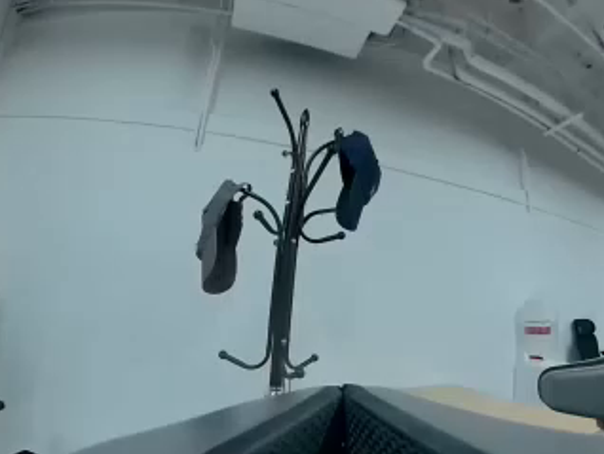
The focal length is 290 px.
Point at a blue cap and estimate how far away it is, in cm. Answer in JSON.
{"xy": [352, 181], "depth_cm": 75.2}
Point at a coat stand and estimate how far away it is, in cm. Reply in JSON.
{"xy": [285, 242], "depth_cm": 73.0}
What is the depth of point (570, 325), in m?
2.380
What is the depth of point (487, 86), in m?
1.968
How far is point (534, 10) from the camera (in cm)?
196.5
